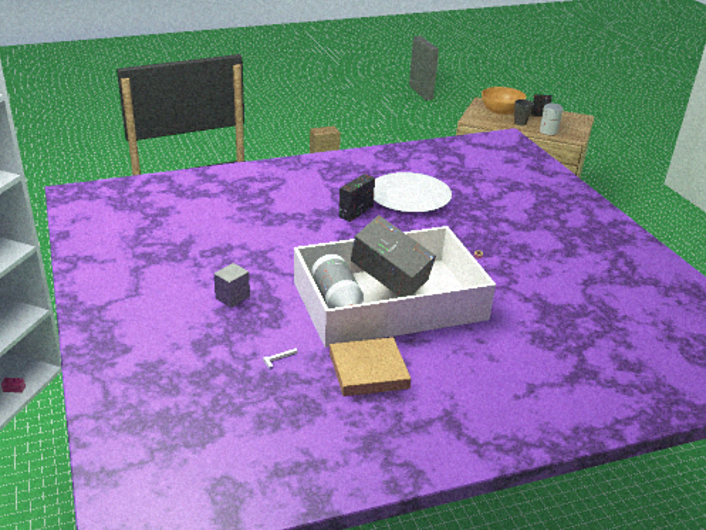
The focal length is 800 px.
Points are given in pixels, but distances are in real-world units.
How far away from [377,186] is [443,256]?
30.9cm

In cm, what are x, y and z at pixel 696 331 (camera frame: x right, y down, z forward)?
(59.0, 11.5, 140.9)

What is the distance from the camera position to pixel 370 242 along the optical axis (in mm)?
1355

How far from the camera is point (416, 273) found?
4.351 feet

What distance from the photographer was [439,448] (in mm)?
1146

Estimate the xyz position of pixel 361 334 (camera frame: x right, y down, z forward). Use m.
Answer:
(0.014, 0.116, 1.333)

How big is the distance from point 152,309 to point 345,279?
34.5cm

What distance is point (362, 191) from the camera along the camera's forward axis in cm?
167.2

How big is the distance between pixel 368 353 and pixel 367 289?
0.682ft

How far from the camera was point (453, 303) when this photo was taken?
1362mm

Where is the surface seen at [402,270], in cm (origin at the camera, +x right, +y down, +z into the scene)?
(8.2, 1.0, 132.7)

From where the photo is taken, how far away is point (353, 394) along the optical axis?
1227mm

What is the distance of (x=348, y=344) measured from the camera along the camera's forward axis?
1.30 m

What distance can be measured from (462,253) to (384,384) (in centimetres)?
34.6

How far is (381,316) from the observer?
132.5 cm

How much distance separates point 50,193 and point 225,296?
58.3 centimetres

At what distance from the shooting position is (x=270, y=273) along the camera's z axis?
150.0 cm
